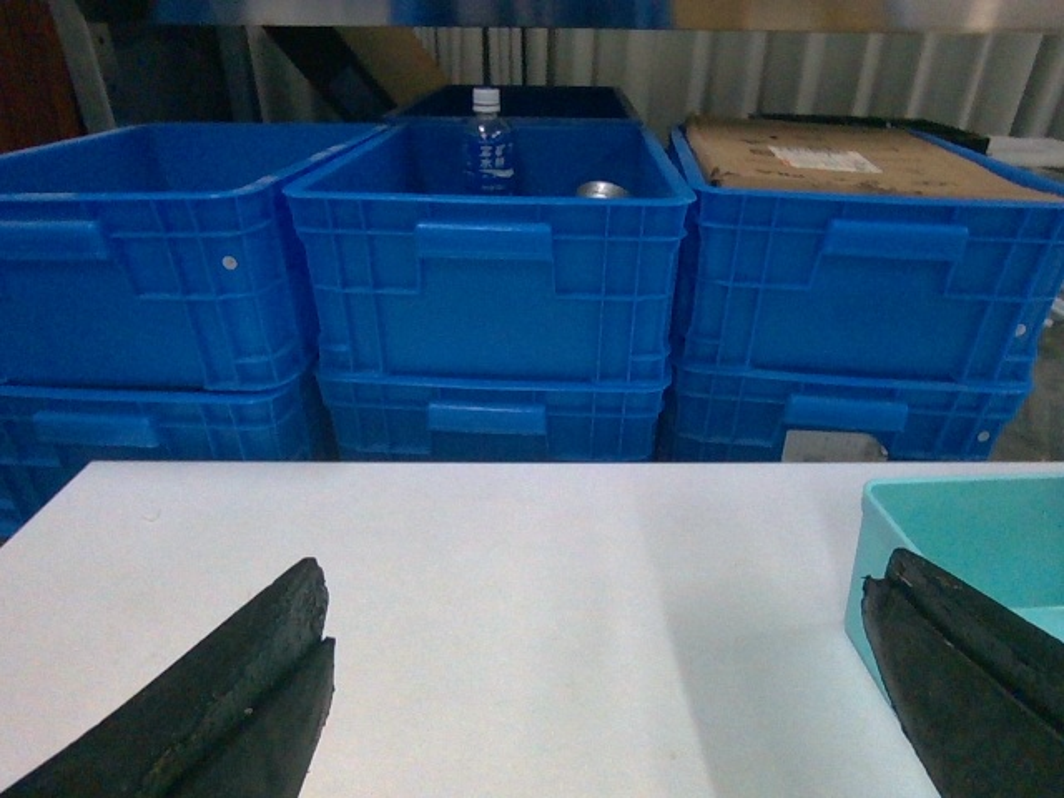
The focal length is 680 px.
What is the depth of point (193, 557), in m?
0.47
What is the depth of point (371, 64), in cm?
125.2
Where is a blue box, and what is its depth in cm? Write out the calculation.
Pixel: (541, 283)
Opposite edges: (306, 244), (675, 255)
Span in the image = √((675 − 306)² + (255 − 244)²) = 369 px
True span ≈ 28.9 cm
Depth = focal length × true span ÷ span in the image = 680 × 28.9 ÷ 369 = 53.3 cm
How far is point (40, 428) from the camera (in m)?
0.57
